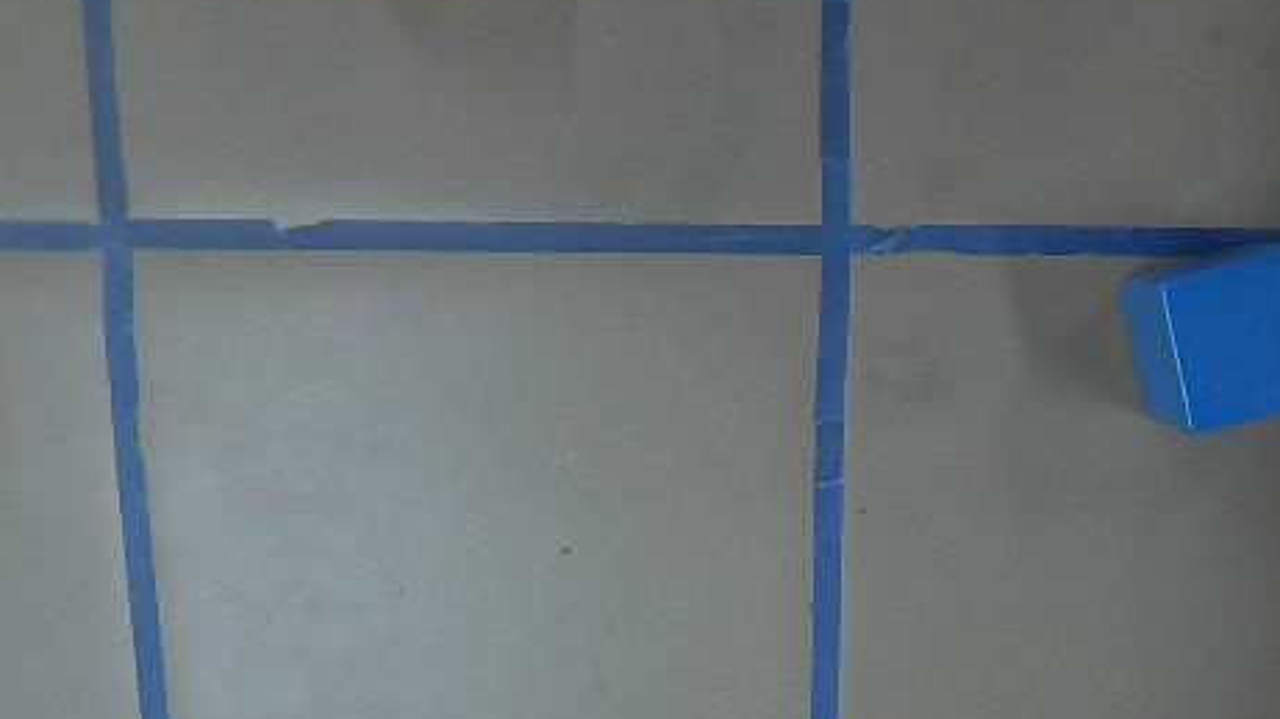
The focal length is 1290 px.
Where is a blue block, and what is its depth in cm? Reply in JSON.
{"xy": [1231, 334], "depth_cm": 39.8}
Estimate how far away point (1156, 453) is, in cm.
45.8
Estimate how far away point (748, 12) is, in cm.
42.7
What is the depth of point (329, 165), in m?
0.44
